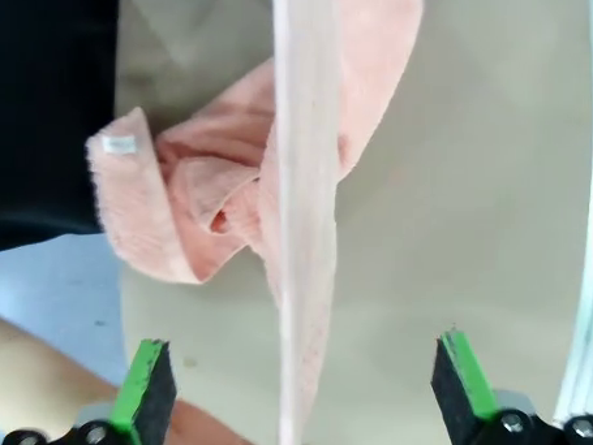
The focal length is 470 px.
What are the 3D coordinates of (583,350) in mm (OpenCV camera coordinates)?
(454, 206, 638)

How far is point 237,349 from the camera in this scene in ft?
1.961

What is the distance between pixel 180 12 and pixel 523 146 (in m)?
0.448

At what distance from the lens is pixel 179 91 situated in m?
0.564

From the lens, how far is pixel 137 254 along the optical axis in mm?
494

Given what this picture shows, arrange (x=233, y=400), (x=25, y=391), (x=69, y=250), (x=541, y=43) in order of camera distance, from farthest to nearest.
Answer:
(x=69, y=250), (x=233, y=400), (x=541, y=43), (x=25, y=391)

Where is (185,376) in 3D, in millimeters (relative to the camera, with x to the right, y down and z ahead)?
(-154, 214, 621)

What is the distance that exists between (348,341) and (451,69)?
1.128ft

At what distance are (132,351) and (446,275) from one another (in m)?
0.440

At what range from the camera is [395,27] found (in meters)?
0.458

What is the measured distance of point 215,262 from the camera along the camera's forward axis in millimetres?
538

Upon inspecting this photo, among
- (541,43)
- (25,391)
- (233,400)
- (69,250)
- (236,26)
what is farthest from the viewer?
(69,250)

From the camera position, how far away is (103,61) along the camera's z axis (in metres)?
0.557

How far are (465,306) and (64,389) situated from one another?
433 mm

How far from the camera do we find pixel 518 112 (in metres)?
0.484

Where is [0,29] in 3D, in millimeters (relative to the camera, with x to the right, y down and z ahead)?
(-306, -197, 392)

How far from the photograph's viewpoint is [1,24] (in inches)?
15.50

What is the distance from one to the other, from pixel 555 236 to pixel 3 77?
0.632 metres

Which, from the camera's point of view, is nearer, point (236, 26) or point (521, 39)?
point (521, 39)

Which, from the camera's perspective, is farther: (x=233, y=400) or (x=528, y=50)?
(x=233, y=400)

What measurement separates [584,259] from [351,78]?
0.345m

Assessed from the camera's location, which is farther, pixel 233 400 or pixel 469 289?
pixel 233 400

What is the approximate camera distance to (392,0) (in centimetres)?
44.4
